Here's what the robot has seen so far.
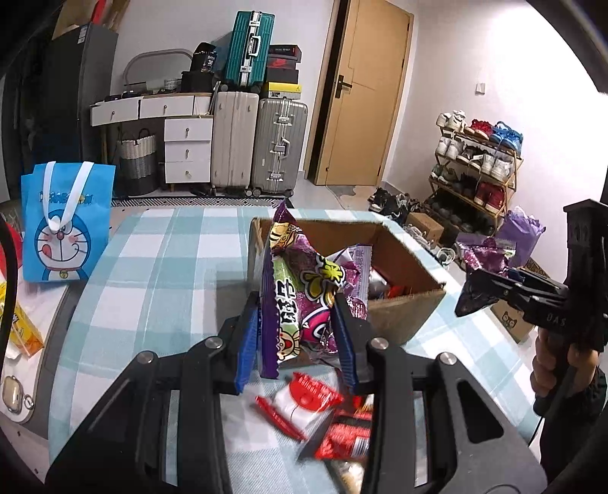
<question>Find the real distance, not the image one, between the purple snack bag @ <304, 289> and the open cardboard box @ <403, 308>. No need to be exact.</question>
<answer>The estimated distance from the open cardboard box @ <403, 308> to the purple snack bag @ <304, 289> is 20 centimeters.</answer>
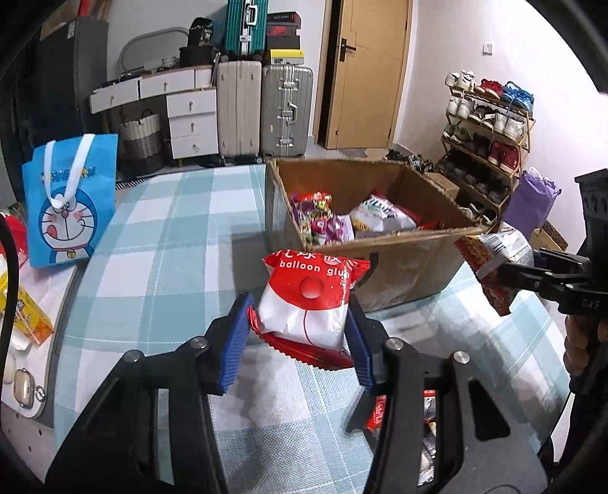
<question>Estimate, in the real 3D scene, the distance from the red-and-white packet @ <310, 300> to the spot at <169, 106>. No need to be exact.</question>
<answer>From the red-and-white packet @ <310, 300> to the spot at <169, 106> it is 187 centimeters.</answer>
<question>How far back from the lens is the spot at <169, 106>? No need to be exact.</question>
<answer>The range from the camera to the spot at <169, 106> is 135 centimeters.</answer>
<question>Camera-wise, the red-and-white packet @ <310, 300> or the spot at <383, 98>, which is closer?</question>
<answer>Depth-wise, of the red-and-white packet @ <310, 300> and the spot at <383, 98>, the nearer is the red-and-white packet @ <310, 300>.</answer>
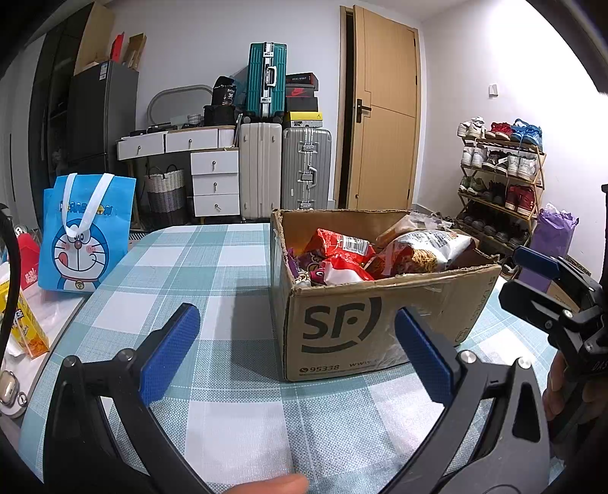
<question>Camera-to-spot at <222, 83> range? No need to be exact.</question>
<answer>In this image, the depth of the spot at <222, 83> is roughly 150 centimeters.</answer>
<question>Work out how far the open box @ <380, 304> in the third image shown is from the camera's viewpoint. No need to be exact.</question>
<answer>The open box @ <380, 304> in the third image shown has a depth from the camera of 17 centimeters.</answer>
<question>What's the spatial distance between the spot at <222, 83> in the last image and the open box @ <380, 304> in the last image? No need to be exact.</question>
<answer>The estimated distance from the open box @ <380, 304> in the last image to the spot at <222, 83> in the last image is 197 centimeters.</answer>
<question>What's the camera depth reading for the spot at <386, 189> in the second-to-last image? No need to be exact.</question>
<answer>The estimated depth of the spot at <386, 189> in the second-to-last image from the camera is 38 centimeters.</answer>
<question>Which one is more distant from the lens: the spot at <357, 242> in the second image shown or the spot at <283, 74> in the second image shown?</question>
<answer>Between the spot at <357, 242> in the second image shown and the spot at <283, 74> in the second image shown, the more distant from the lens is the spot at <283, 74> in the second image shown.</answer>
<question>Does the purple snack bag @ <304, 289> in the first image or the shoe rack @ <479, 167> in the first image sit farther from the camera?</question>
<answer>Measured from the camera, the farther of the purple snack bag @ <304, 289> in the first image and the shoe rack @ <479, 167> in the first image is the shoe rack.</answer>
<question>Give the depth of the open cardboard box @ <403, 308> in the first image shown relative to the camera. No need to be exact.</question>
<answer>The distance between the lens and the open cardboard box @ <403, 308> in the first image shown is 26 centimeters.</answer>
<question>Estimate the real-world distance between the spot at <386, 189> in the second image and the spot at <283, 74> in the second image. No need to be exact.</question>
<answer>A straight line from the spot at <386, 189> in the second image to the spot at <283, 74> in the second image would be 162 centimeters long.</answer>
